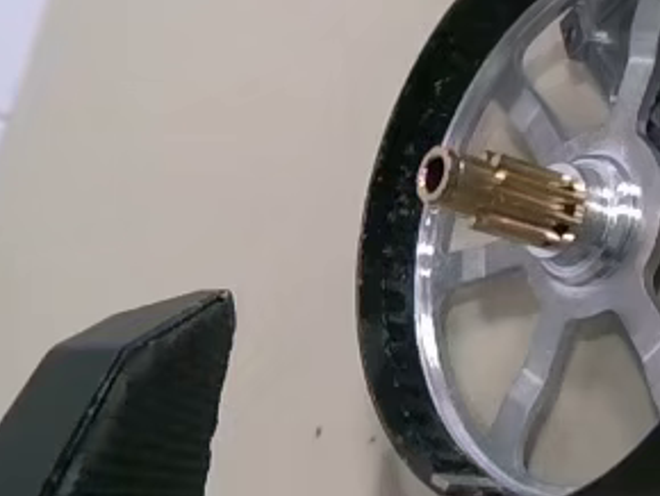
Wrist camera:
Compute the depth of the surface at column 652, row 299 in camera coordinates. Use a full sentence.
The estimated depth of the surface at column 652, row 299 from the camera is 4.5 inches.

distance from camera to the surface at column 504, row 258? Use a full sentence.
Seen from the camera, the surface at column 504, row 258 lies at a depth of 5.5 inches.

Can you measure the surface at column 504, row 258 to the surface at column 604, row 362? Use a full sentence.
The estimated distance from the surface at column 604, row 362 to the surface at column 504, row 258 is 1.0 inches.

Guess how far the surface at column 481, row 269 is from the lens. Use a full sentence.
In this image, the depth of the surface at column 481, row 269 is roughly 5.7 inches.

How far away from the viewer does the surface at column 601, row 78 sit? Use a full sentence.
The range from the camera to the surface at column 601, row 78 is 5.1 inches.

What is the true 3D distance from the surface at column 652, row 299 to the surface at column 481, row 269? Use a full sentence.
Taking depth into account, the surface at column 652, row 299 and the surface at column 481, row 269 are 1.4 inches apart.

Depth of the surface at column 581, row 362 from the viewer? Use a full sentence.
The photo places the surface at column 581, row 362 at a depth of 4.9 inches.

